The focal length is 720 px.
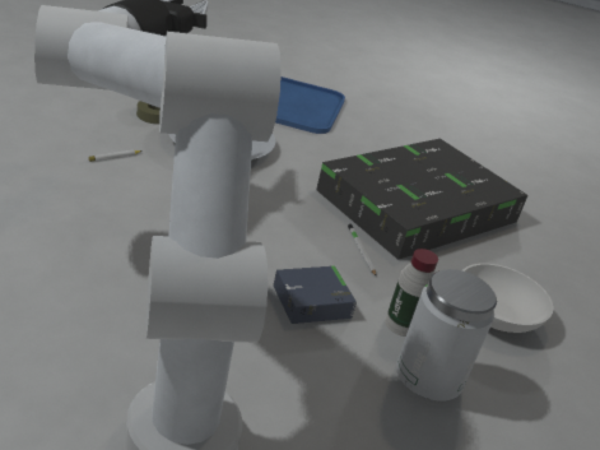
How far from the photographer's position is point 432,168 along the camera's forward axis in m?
1.193

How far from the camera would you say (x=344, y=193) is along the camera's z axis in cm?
111.7

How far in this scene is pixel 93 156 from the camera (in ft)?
3.667

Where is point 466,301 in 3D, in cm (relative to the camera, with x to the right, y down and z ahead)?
(17.5, 8.0, 77.2)

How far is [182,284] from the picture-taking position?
566mm

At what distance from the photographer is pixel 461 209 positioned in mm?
1099

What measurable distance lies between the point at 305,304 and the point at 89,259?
0.287 m

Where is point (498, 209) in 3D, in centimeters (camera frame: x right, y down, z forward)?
(31.0, -2.4, 114.7)

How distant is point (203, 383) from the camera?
0.631 meters

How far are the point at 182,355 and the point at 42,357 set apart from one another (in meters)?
0.243

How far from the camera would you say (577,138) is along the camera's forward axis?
155.3 cm

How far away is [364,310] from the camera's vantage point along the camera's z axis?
94.4 cm

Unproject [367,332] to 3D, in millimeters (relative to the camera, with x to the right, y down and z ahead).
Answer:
(84, 134, 910)

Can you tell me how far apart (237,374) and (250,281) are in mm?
260

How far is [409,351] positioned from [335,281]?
0.508 ft

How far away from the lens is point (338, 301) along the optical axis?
0.903m
